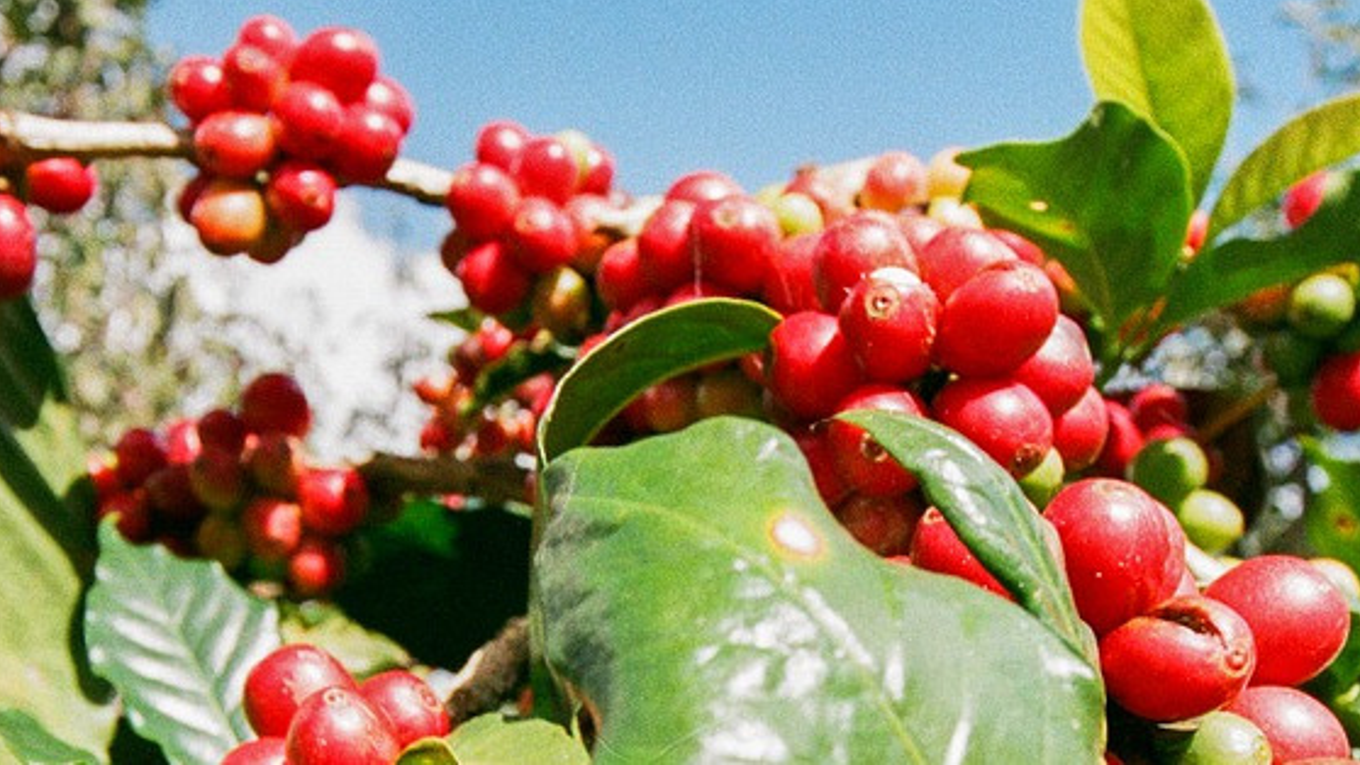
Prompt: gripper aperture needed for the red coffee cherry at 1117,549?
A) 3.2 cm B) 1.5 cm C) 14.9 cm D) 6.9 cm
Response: B

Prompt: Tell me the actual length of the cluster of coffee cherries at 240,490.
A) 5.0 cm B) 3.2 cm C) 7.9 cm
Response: A

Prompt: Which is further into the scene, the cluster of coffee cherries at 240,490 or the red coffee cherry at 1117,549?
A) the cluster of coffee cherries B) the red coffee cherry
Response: A

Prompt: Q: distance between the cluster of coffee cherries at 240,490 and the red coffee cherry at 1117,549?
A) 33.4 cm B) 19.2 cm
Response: B

